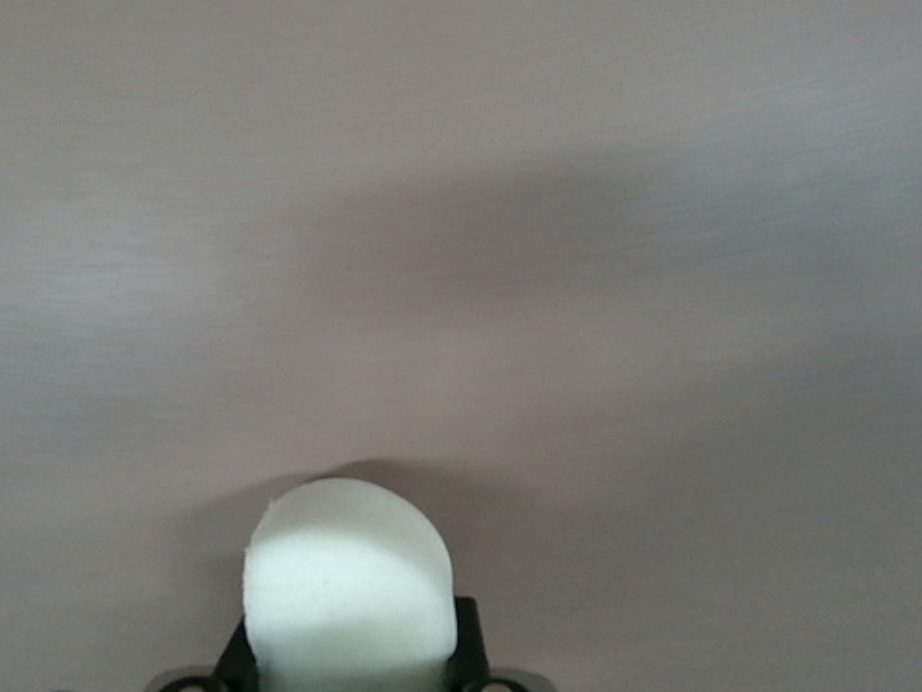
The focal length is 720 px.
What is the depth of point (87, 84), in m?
0.150
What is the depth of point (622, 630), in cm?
17.3
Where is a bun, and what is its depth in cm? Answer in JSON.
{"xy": [348, 637], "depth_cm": 13.1}
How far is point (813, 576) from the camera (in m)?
0.171
